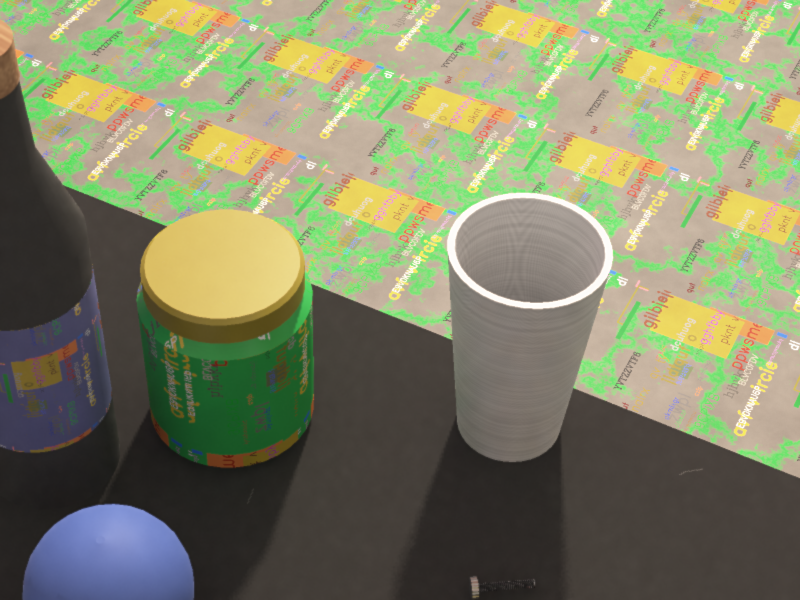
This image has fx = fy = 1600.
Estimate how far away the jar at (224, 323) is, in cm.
71.2
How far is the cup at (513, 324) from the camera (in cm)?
68.6
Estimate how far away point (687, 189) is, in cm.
202.3
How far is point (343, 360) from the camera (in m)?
0.764
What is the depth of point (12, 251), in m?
0.594
